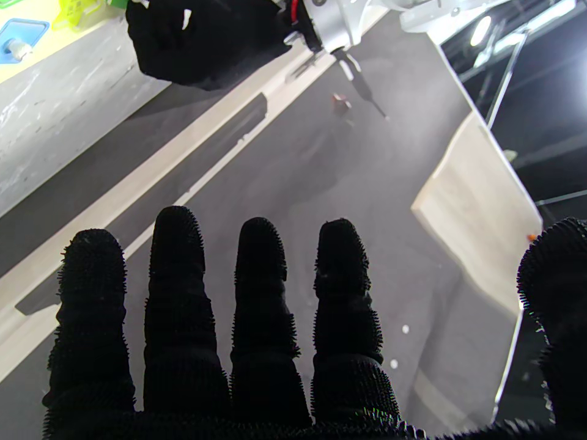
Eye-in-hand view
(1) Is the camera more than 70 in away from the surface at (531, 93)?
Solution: Yes.
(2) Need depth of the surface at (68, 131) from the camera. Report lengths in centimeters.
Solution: About 41 cm from the camera.
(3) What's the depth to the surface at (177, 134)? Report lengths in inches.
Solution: The surface at (177, 134) sits about 24 in away.
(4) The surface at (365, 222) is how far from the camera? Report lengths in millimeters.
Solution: The surface at (365, 222) sits about 842 mm away.
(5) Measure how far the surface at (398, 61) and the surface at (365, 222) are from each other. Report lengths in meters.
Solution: Somewhere around 0.51 m.
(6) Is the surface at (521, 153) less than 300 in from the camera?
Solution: Yes.
